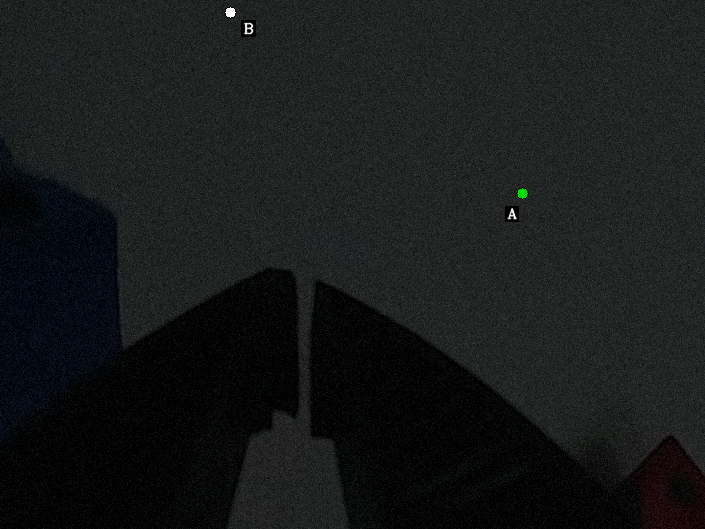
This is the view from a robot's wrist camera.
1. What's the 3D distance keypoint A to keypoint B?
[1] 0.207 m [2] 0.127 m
[2] 0.127 m
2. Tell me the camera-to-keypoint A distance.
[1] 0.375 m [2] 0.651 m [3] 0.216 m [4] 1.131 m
[1] 0.375 m
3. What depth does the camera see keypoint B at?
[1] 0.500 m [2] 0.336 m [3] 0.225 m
[2] 0.336 m
